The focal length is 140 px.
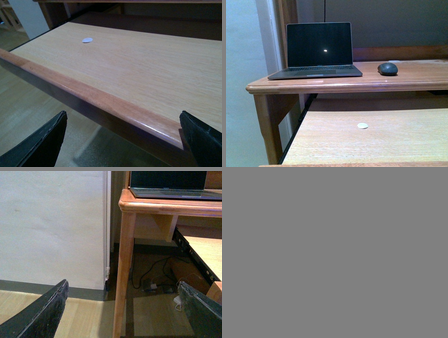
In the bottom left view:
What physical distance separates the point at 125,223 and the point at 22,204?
579mm

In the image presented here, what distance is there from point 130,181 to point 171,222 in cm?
29.3

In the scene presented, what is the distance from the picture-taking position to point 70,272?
2.868ft

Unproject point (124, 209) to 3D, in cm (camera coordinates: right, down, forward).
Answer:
(3.5, -11.7, 34.8)

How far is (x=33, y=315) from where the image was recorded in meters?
0.065

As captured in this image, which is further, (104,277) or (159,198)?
(104,277)

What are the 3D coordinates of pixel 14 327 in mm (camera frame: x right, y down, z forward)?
(-41, 30, 59)

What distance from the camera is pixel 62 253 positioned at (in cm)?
80.3

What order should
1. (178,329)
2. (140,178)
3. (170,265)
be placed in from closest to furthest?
(140,178)
(178,329)
(170,265)

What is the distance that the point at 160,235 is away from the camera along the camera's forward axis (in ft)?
1.407

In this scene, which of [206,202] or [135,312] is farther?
[135,312]

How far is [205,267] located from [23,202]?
779 mm

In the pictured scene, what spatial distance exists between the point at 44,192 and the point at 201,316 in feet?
2.414

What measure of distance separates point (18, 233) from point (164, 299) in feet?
3.424

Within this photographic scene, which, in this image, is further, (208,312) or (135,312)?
(135,312)

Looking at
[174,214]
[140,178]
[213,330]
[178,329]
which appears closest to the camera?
[213,330]

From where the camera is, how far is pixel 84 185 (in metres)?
0.604

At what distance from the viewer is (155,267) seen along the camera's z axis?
1.354m

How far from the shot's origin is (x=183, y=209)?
0.330 meters

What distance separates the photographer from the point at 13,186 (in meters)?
0.630

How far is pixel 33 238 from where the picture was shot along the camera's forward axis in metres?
0.765

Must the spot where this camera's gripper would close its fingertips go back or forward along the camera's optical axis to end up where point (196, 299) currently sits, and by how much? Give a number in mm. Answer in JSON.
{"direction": "back", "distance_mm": 20}

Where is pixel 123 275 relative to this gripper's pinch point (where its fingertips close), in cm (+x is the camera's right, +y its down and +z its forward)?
(3.5, 4.3, 37.4)

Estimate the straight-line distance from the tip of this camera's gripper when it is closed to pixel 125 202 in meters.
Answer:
0.288

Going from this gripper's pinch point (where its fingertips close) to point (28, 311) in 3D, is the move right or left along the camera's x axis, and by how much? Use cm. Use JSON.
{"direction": "left", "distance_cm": 4.9}

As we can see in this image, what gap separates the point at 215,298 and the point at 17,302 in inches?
44.74

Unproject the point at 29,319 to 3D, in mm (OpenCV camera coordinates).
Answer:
(-37, 29, 63)
